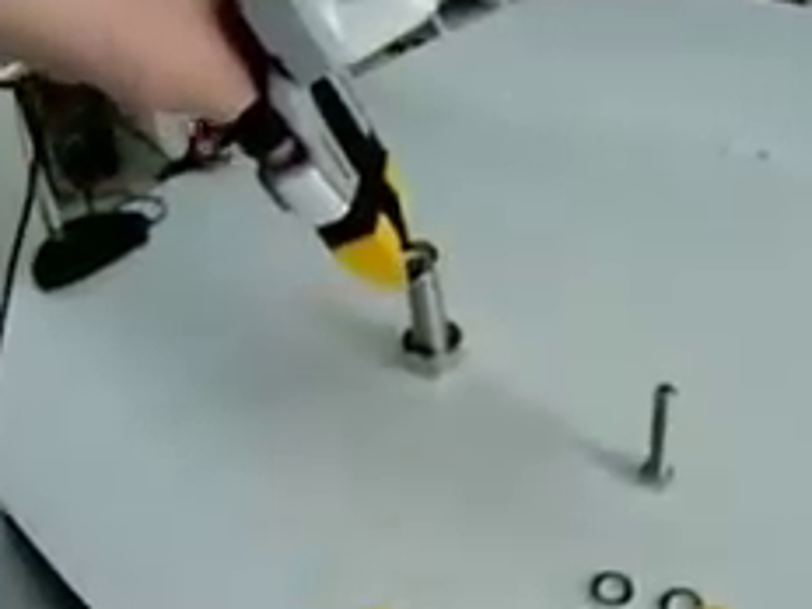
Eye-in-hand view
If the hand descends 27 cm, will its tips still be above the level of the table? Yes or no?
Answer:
no
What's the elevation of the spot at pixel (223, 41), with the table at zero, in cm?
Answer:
Relative to the table, the height of the spot at pixel (223, 41) is 20.8 cm.
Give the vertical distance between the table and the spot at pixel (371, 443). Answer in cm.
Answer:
Measured up from the table, the spot at pixel (371, 443) is at 0.0 cm.
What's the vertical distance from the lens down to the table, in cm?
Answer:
The camera is 27.4 cm above the table.
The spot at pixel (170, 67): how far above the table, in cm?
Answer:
Relative to the table, the height of the spot at pixel (170, 67) is 20.5 cm.
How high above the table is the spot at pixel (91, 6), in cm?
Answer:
The spot at pixel (91, 6) is 23.6 cm above the table.
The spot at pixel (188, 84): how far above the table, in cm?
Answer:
The spot at pixel (188, 84) is 19.6 cm above the table.
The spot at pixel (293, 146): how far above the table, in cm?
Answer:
Relative to the table, the height of the spot at pixel (293, 146) is 16.1 cm.
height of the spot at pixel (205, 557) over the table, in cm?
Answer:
Measured up from the table, the spot at pixel (205, 557) is at 0.0 cm.
